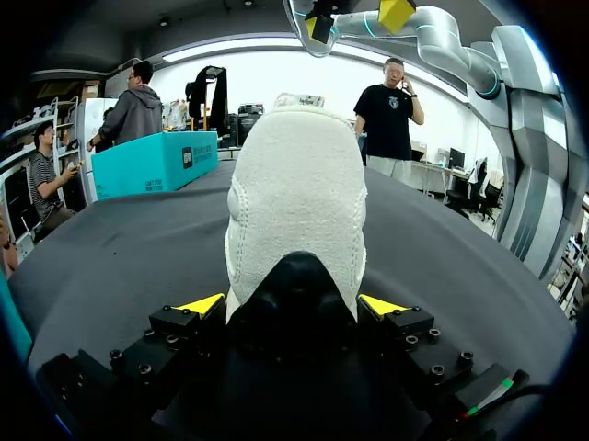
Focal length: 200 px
the point at [277, 298] depth estimate	6.9 cm
z offset the point at [195, 191] from the point at [132, 276]	23.5 cm
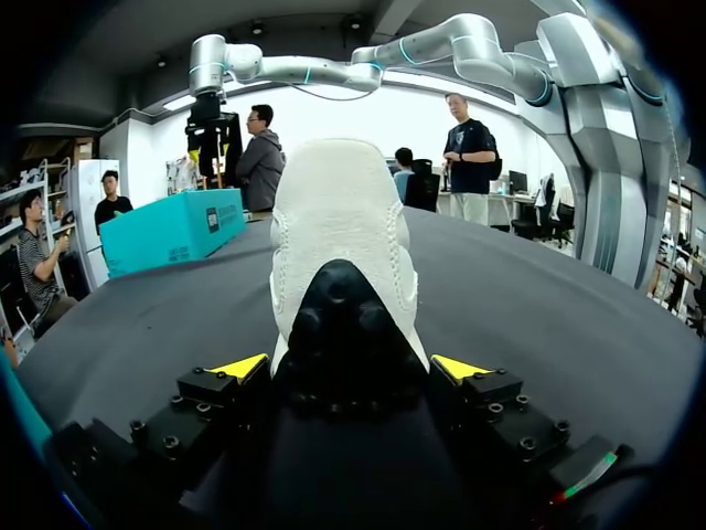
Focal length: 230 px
the point at [340, 114] depth estimate	270.8 cm
z offset the point at [381, 139] from the point at [494, 165]	141.7 cm
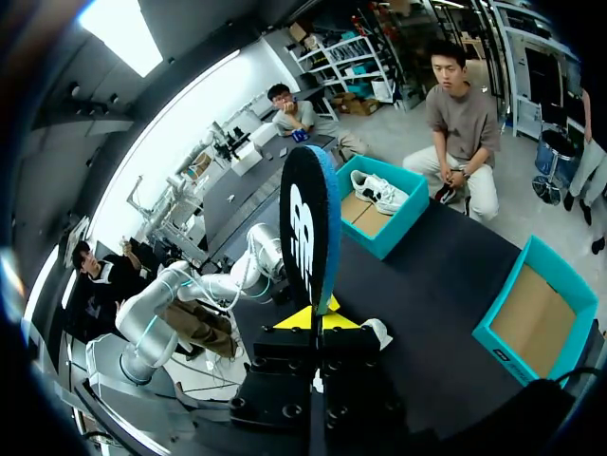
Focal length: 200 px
the point at [444, 175] depth estimate	103.9 cm
z offset the point at [310, 64] from the point at [292, 105]	194.9 cm
